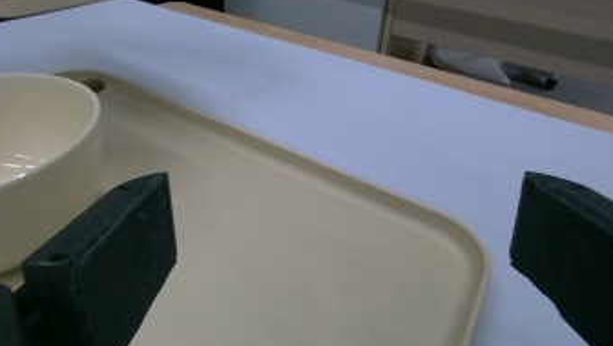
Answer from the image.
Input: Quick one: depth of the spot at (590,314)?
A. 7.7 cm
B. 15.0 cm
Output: A.
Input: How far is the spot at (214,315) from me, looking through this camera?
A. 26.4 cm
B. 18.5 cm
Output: B.
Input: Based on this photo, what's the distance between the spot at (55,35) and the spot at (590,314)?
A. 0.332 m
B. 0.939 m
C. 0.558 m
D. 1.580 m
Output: C.
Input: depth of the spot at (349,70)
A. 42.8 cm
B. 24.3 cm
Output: A.
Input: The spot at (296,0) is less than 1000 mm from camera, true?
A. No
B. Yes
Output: A.
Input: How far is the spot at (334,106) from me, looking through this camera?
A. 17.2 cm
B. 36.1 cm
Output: B.
